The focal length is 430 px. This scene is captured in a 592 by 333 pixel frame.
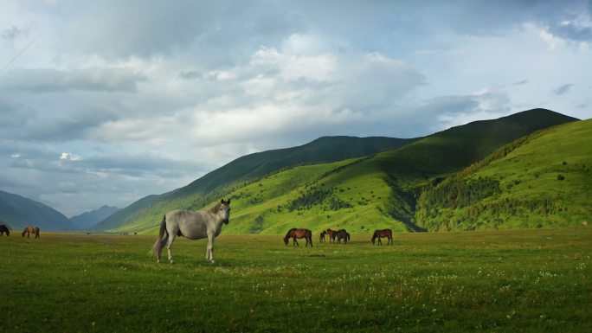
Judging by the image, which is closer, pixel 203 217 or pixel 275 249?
pixel 203 217

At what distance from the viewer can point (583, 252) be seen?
42.4m

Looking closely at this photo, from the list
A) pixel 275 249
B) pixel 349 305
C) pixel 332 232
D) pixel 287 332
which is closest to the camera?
pixel 287 332

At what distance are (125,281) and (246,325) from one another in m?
9.68

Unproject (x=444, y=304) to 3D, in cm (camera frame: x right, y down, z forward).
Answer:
(558, 521, 1619)

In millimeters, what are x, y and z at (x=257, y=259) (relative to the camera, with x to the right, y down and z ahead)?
(-3306, 7948, 36938)

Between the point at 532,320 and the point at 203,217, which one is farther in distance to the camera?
the point at 203,217

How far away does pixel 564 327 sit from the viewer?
44.6 ft

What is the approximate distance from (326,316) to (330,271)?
41.8 feet

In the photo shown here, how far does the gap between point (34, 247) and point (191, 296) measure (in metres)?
37.9

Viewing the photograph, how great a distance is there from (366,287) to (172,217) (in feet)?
54.1

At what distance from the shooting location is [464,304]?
647 inches

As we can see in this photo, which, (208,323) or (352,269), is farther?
(352,269)

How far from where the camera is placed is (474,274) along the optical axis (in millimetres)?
24625

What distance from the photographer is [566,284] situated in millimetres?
20109

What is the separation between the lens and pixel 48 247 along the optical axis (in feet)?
156

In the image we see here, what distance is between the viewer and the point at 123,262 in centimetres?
2919

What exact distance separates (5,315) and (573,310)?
19.6 metres

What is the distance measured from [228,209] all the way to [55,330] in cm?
1865

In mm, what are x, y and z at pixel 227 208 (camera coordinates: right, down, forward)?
(-4961, 3058, 31031)

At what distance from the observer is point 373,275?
24172 mm

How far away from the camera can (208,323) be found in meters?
13.4

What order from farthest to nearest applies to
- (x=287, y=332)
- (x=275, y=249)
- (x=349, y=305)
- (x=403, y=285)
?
(x=275, y=249) > (x=403, y=285) > (x=349, y=305) > (x=287, y=332)
